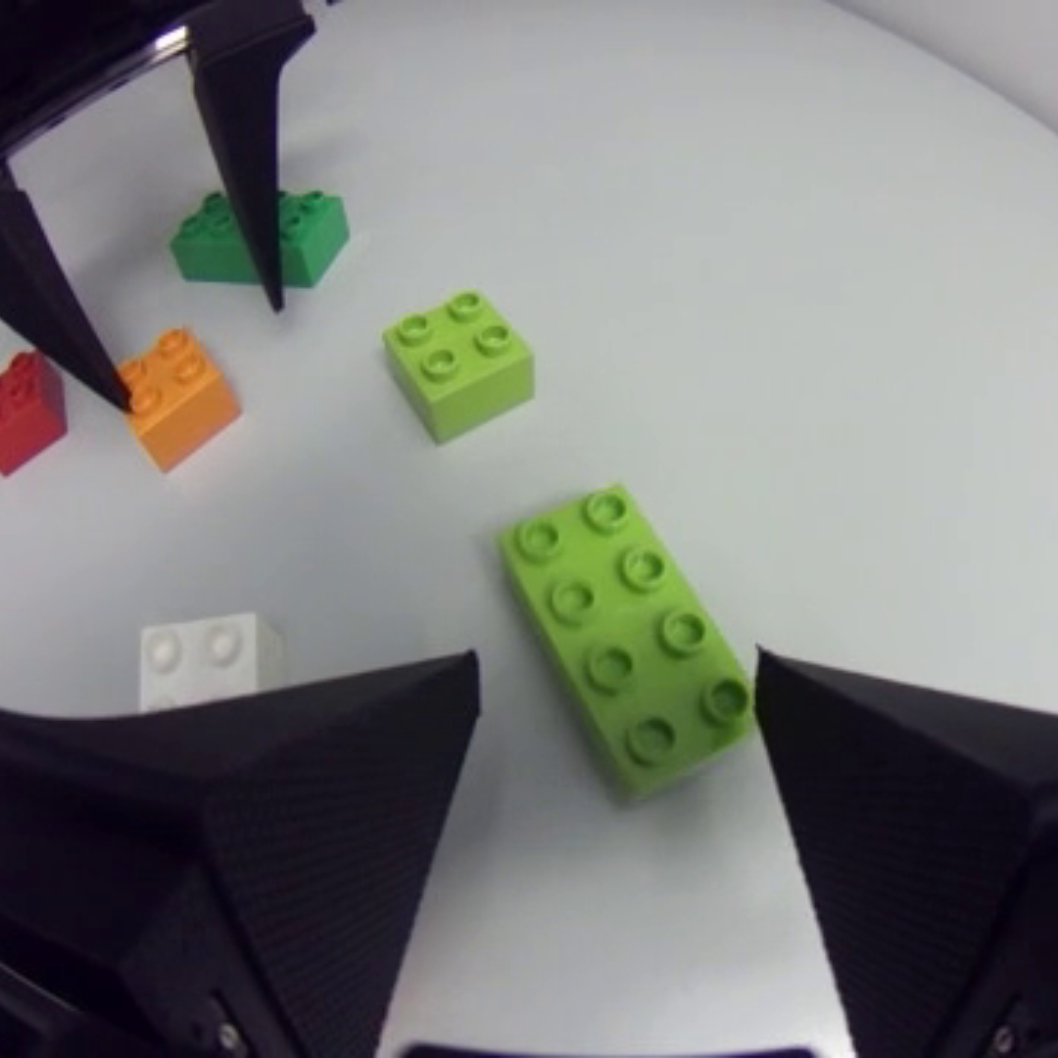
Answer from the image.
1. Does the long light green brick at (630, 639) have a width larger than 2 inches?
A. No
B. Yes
A.
